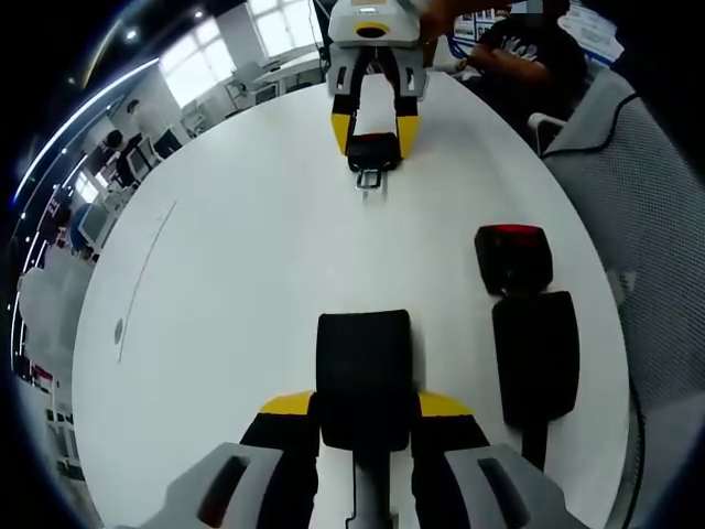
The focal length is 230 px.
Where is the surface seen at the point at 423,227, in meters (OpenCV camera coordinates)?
(0.047, -0.041, 0.174)

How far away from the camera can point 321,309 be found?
0.158m

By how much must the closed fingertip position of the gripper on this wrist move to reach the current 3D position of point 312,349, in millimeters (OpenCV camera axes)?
(-37, -13, 30)

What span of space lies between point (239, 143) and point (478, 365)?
0.502 metres

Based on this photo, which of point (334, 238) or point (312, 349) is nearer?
point (312, 349)

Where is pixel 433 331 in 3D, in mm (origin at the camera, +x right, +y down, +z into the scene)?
(43, 32, 137)

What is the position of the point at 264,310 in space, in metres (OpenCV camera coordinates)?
(-0.075, 0.023, 0.166)

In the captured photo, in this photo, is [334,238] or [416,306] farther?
[334,238]

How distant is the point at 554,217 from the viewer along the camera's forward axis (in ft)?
0.514

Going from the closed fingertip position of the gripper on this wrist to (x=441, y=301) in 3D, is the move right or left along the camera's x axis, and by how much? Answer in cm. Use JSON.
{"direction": "right", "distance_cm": 4.7}

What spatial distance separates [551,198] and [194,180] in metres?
0.546

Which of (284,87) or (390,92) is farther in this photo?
(284,87)

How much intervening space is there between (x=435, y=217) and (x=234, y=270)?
7.16 inches

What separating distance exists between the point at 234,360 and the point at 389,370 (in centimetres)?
12.2

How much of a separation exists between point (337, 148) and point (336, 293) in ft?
0.641

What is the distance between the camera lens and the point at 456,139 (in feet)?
0.747

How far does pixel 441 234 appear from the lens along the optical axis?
16.9 centimetres

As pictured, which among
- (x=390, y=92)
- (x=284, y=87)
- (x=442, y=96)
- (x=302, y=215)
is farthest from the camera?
(x=284, y=87)

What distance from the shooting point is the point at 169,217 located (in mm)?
285

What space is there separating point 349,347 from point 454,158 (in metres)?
0.217

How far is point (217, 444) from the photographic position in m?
0.120

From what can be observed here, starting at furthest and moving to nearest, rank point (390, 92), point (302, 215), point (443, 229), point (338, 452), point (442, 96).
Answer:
1. point (390, 92)
2. point (442, 96)
3. point (302, 215)
4. point (443, 229)
5. point (338, 452)

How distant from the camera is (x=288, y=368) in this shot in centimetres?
14.2

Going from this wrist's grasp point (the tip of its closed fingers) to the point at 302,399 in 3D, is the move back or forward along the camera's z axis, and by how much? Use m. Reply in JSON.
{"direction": "back", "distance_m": 0.023}

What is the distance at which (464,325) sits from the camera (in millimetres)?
135

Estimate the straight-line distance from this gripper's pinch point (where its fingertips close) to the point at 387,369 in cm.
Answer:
2.4

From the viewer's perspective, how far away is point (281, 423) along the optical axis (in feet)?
0.238
